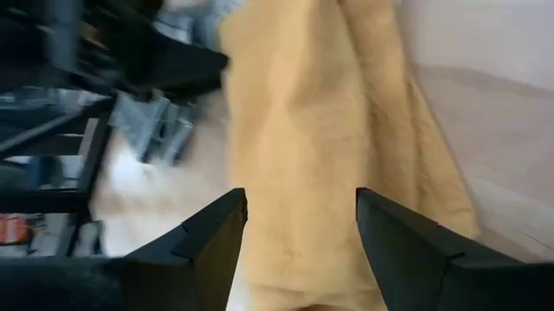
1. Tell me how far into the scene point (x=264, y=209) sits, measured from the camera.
20.0 cm.
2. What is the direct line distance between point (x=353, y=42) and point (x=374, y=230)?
13.8 cm.
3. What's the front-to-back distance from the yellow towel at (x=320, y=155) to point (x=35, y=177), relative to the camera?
207.5 cm.
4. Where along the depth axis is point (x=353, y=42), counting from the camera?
18.5 cm.
